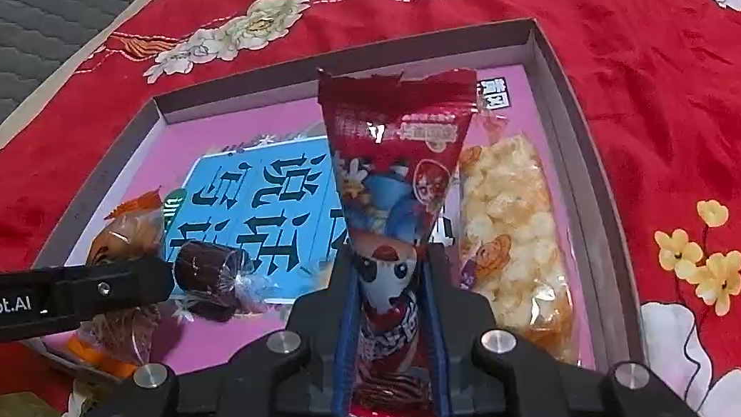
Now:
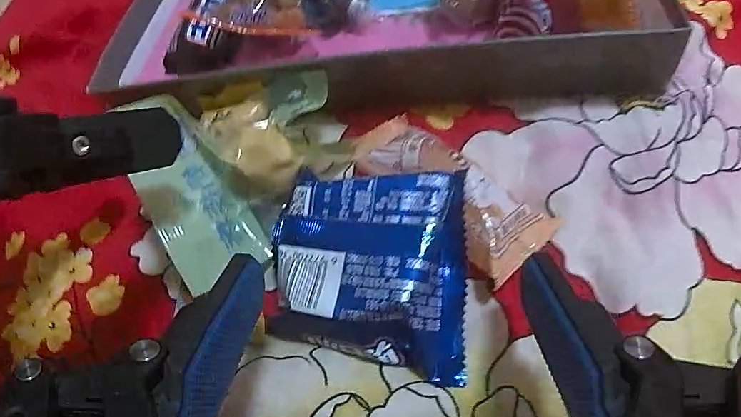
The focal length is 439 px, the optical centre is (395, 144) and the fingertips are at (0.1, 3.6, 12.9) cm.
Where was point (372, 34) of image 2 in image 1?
[254, 329]
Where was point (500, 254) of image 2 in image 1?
out of view
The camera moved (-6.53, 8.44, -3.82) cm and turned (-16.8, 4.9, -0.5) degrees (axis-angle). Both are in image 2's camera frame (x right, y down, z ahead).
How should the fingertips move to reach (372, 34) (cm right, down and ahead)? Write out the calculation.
In image 1: (254, 329)
Lens distortion: too large to triangulate
Estimated depth ≈ 21.9 cm
Right of the camera = (x − centre x) × depth ÷ focal length = (372 − 395) × 21.9 ÷ 439 = -1.1 cm
Down from the camera = (y − centre y) × depth ÷ focal length = (34 − 144) × 21.9 ÷ 439 = -5.5 cm
Offset = (right, down, depth) − fingertips = (-1.1, -5.5, 21.9) − (0.1, 3.6, 12.9) = (-1.2, -9.1, 9.0) cm
Between the fingers? no
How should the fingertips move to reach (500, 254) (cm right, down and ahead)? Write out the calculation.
In image 1: out of view, so can't triangulate
Estimated depth ≈ 13.6 cm
Right of the camera ≈ 3.4 cm
Down from the camera ≈ 3.5 cm
Offset = (right, down, depth) − fingertips = (3.4, 3.5, 13.6) − (0.1, 3.6, 12.9) = (3.3, -0.1, 0.7) cm
Between the fingers? maybe
